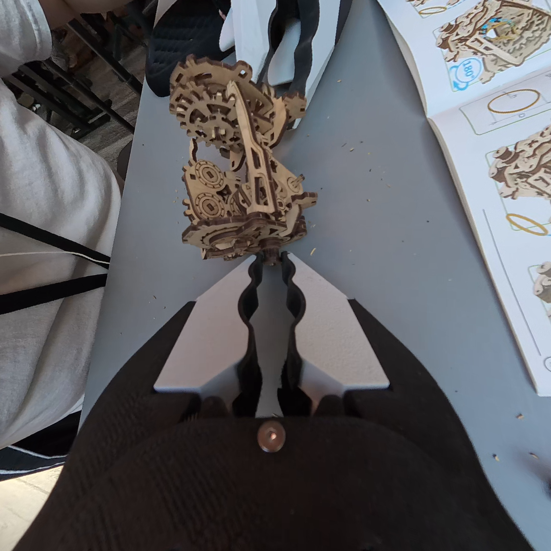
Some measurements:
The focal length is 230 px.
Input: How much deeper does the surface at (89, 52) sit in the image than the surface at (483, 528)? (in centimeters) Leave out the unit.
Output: 236.3
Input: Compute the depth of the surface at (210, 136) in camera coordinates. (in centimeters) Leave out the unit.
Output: 12.8
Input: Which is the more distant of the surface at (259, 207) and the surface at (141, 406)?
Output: surface at (259, 207)
